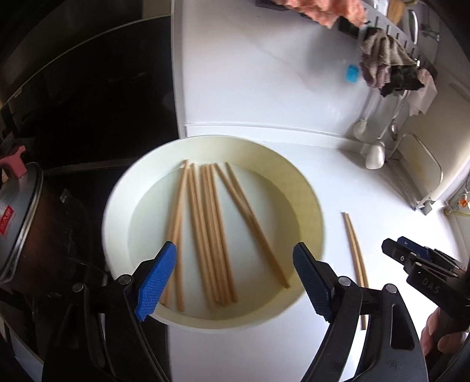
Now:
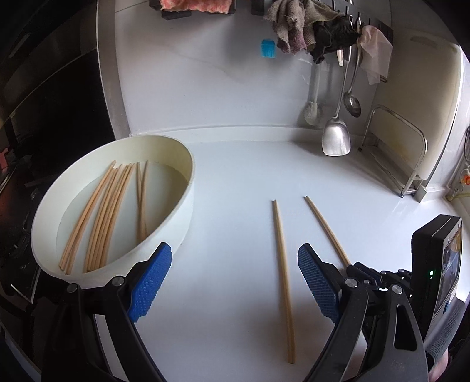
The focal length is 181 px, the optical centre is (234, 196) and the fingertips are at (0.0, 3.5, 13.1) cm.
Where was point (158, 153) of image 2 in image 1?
[242, 157]
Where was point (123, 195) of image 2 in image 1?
[218, 199]
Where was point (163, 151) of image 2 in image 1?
[250, 156]
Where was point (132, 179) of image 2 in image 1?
[218, 182]
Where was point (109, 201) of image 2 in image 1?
[204, 204]
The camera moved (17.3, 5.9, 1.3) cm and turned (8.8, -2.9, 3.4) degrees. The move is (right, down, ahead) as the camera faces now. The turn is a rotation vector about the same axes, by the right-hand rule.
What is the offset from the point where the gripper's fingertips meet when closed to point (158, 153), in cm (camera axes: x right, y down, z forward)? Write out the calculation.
Same point in image 1: (242, 157)
Lens distortion: too large to triangulate
Depth by eye ≈ 30.9 cm
Right of the camera ≈ -14.3 cm
Down from the camera ≈ -7.9 cm
Offset = (right, down, depth) − fingertips = (-14.3, -7.9, 30.9) − (0.0, 3.5, 13.1) = (-14.3, -11.4, 17.8) cm
Between the fingers? no
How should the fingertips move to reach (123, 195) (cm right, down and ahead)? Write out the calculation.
Same point in image 1: (218, 199)
Lens distortion: too large to triangulate
Depth by eye ≈ 25.7 cm
Right of the camera ≈ -18.4 cm
Down from the camera ≈ -0.2 cm
Offset = (right, down, depth) − fingertips = (-18.4, -0.2, 25.7) − (0.0, 3.5, 13.1) = (-18.4, -3.7, 12.6) cm
Between the fingers? no
